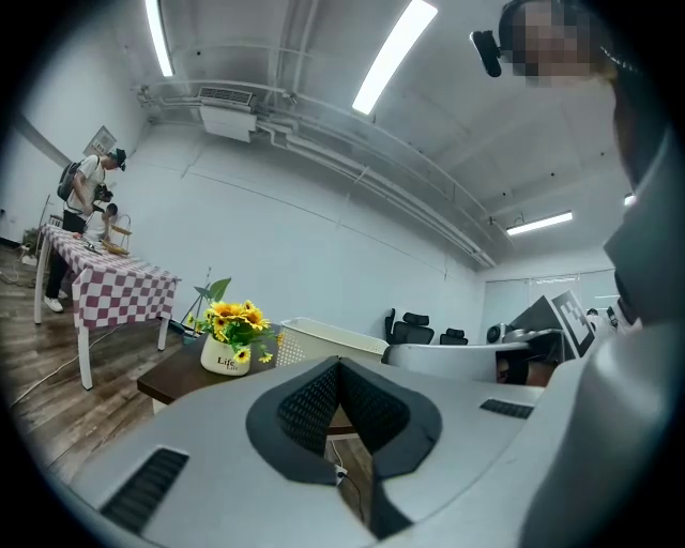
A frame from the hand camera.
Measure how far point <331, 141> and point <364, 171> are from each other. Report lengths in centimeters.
~96.1 cm
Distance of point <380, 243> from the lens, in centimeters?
Point <380, 243> sits about 249.0 cm away.
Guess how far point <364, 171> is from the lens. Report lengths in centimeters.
Approximately 187.9 cm.
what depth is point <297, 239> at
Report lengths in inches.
Somewhere near 82.0 in.
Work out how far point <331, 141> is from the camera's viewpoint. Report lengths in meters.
I'd say 2.166 m.
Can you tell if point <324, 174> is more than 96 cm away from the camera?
Yes.
